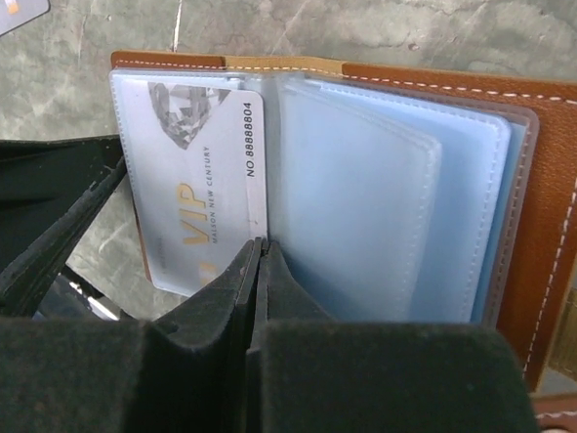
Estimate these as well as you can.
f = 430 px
depth of the credit card seen at (191, 125) 13.7 centimetres
How much left-right adjustment before the fingers are lined up with the credit card seen at (191, 125)? 2.2 centimetres left
